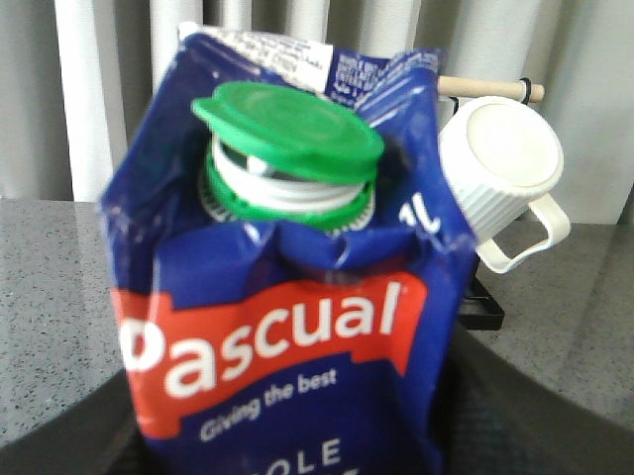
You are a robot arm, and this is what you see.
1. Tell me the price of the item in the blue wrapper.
Can't tell from the photo.
2. Checking: how far is the milk at (x=288, y=298) from my camera right now?
Approximately 6.8 cm.
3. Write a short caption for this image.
Pascual package in front of a hanging white mug
4. Tell me the distance from the viewpoint to pixel (x=567, y=42).
Approximately 51.3 cm.
5. Estimate depth: pixel (x=572, y=47).
Approximately 51.3 cm.
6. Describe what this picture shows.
A blue and red Pascual package with a green cap fills the foreground, with a white mug hanging on a rack behind it on a speckled grey surface.
